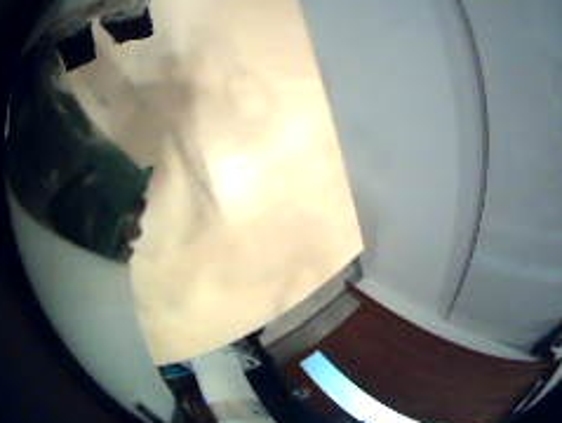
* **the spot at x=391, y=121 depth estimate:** 20.1 inches
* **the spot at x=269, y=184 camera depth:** 8.3 inches
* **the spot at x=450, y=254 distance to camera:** 23.4 inches
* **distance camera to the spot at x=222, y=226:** 8.1 inches
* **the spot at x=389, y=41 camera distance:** 12.5 inches
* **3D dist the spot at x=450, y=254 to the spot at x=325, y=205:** 31.6 inches
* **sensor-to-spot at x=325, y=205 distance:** 10.1 inches
